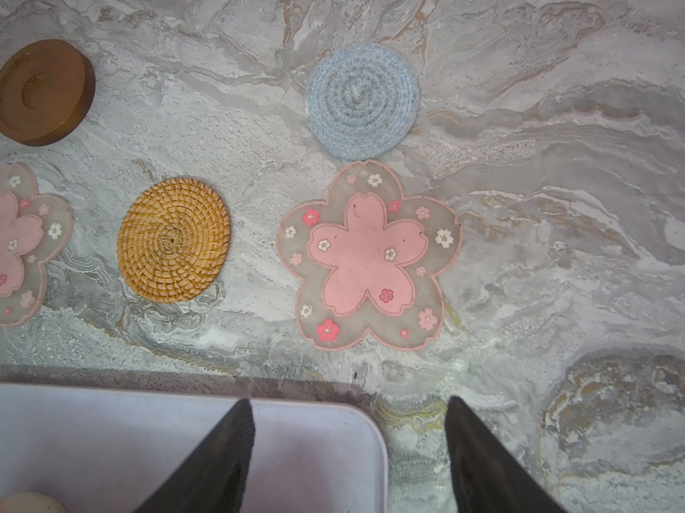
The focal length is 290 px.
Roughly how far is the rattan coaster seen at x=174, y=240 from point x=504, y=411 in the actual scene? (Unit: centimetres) Approximately 30.0 centimetres
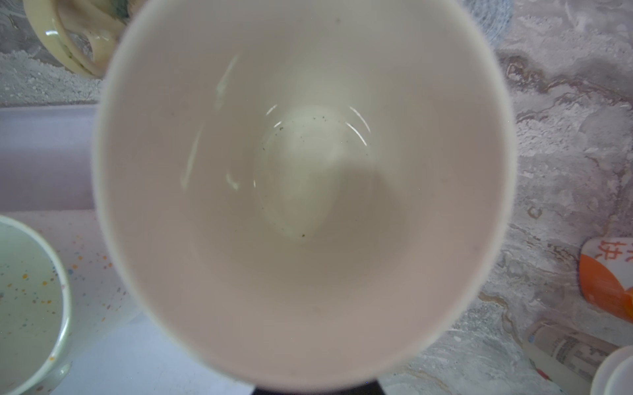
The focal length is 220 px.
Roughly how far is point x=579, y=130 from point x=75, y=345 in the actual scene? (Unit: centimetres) Approximately 44.1 centimetres
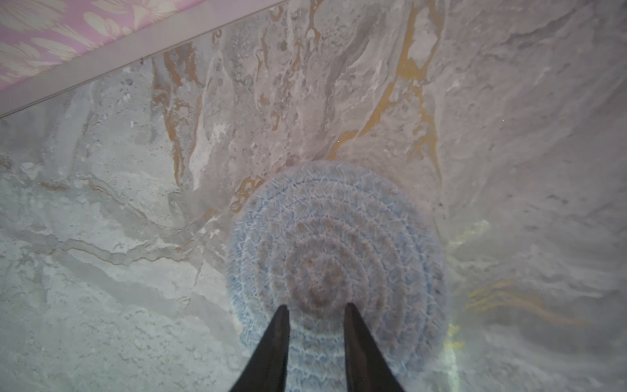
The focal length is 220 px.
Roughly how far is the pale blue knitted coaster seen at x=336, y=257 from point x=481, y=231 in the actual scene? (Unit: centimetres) Approximately 6.3 centimetres
